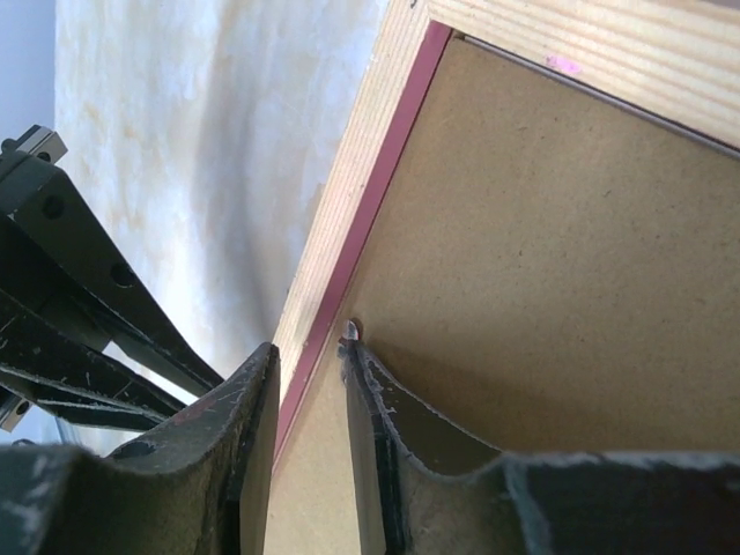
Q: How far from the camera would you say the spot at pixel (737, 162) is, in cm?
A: 8.0 centimeters
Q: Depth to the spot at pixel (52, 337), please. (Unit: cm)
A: 14.7 centimeters
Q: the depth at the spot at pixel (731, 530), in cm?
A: 3.2 centimeters
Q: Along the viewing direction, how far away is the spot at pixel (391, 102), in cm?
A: 12.0 centimeters
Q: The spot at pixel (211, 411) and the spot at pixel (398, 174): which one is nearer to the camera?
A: The spot at pixel (211, 411)
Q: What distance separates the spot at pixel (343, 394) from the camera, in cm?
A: 16.0 centimeters
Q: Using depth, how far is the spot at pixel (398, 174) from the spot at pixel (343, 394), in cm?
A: 7.3 centimeters
